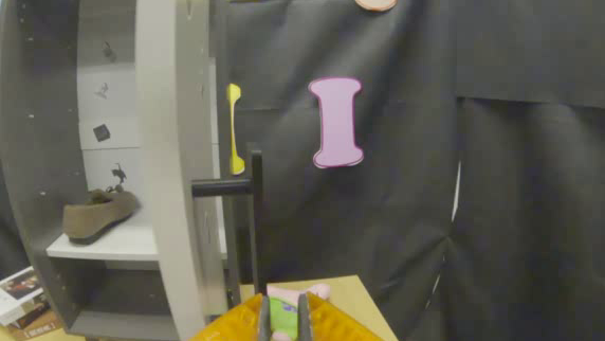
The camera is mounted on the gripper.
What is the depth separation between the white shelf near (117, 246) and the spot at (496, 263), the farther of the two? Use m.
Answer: Depth difference is 0.408 metres.
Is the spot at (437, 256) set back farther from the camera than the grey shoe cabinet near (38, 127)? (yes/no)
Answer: yes
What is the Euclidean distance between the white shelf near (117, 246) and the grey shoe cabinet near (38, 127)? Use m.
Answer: About 0.298 metres.
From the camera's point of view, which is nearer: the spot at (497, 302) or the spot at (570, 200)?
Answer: The spot at (570, 200) is closer.
